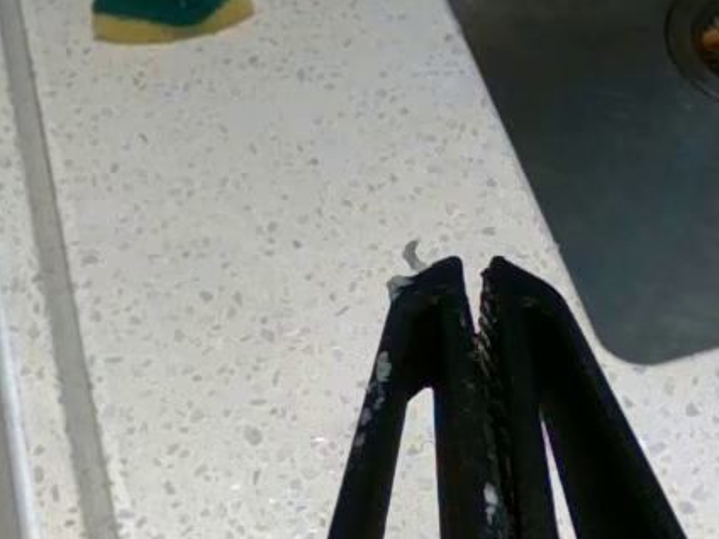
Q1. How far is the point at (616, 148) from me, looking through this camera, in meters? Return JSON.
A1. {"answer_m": 0.65}

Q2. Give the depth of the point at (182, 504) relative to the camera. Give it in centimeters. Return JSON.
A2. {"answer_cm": 30}

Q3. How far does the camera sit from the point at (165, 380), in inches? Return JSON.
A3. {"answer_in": 13}

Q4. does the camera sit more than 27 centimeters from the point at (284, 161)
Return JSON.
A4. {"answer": true}

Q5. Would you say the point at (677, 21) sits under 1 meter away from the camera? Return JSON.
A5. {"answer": true}

